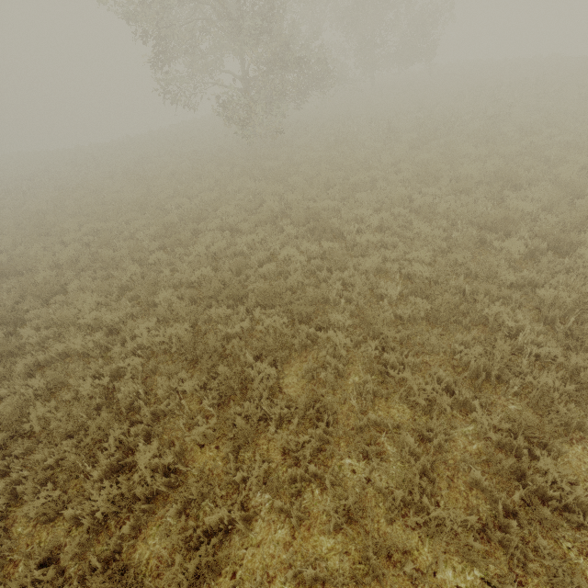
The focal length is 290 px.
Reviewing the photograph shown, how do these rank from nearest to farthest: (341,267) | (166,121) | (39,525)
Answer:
(39,525) < (341,267) < (166,121)

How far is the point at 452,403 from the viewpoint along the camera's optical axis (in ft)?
13.9

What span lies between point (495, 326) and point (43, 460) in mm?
7795

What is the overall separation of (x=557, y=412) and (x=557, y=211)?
5.62m

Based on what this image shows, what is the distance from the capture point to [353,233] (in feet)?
26.0

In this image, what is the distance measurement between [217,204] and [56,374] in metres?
7.45

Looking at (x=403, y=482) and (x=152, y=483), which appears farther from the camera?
(x=152, y=483)

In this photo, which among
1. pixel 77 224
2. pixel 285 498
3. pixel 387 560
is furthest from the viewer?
pixel 77 224

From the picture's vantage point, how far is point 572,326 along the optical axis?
5066 mm

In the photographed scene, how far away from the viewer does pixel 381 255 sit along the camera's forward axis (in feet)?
23.6

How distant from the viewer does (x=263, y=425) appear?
4.31 m

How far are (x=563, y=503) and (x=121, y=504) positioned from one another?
17.5ft

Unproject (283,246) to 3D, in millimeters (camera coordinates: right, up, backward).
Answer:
(-309, 1383, -8594)

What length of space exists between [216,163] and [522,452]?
1791cm

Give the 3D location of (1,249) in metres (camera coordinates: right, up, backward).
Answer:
(-11.60, 1.77, -11.66)

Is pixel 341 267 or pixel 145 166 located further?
pixel 145 166

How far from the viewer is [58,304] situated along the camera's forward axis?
7734 millimetres

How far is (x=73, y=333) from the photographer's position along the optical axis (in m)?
6.48

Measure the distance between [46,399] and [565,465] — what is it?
8.34 m

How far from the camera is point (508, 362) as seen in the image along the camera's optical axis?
4.39m

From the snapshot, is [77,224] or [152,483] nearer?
[152,483]

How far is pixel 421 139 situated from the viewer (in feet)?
45.0

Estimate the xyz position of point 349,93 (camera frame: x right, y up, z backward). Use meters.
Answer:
(5.07, 18.31, -26.81)
